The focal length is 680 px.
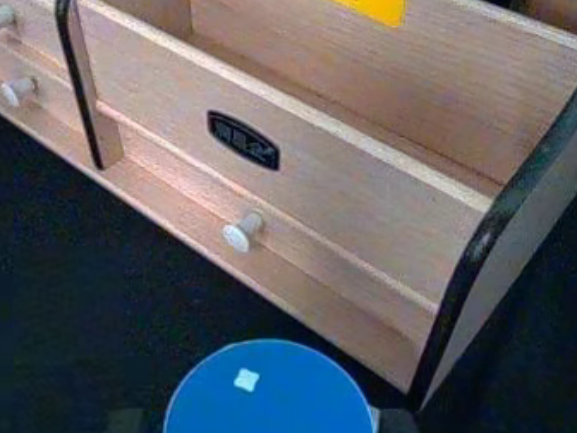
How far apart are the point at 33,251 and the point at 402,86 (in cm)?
16.1

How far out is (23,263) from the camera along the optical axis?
10.58 inches

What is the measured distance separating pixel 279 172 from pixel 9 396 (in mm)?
124

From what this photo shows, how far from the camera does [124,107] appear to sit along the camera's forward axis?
10.13 inches

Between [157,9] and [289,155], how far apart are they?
0.10 metres

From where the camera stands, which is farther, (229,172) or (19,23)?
(19,23)

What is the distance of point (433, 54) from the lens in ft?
0.74

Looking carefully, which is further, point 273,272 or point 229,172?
point 273,272

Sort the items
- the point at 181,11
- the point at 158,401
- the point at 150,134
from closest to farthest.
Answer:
1. the point at 158,401
2. the point at 150,134
3. the point at 181,11

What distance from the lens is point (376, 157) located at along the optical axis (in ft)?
0.61

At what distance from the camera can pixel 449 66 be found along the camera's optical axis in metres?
0.22

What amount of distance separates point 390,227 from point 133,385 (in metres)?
0.11

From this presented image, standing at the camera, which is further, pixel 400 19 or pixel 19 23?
pixel 19 23

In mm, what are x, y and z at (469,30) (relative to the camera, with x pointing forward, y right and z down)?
(211, 55, -57)

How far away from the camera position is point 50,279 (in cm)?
26.4

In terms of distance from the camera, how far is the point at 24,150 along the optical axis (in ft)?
1.02

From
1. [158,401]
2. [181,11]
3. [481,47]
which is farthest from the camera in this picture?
[181,11]

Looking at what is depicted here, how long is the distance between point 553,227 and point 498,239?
131 mm

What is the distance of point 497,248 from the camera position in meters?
0.17

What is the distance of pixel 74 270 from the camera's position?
26.7cm

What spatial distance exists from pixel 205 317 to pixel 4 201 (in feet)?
0.36

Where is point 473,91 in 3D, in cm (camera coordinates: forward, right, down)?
(22.5, 5.9, -4.0)

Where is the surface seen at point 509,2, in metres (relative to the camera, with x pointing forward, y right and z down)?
(0.233, 0.073, -0.072)
